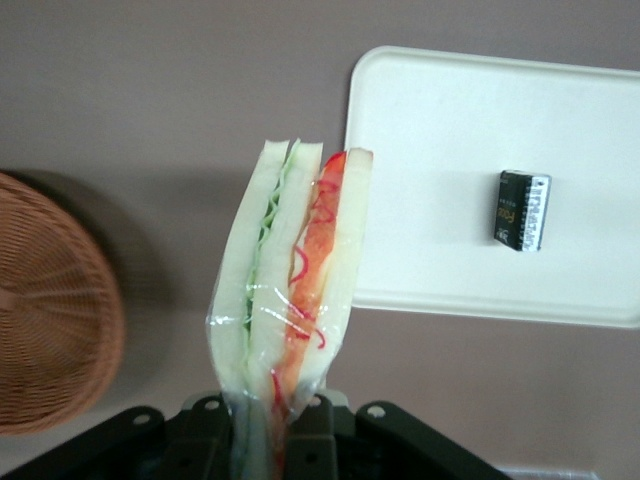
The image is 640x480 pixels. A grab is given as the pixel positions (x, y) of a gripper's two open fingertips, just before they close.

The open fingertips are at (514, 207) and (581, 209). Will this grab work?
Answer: No

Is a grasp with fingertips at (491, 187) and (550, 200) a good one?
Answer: Yes

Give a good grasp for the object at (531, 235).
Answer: [[503, 250], [533, 167]]

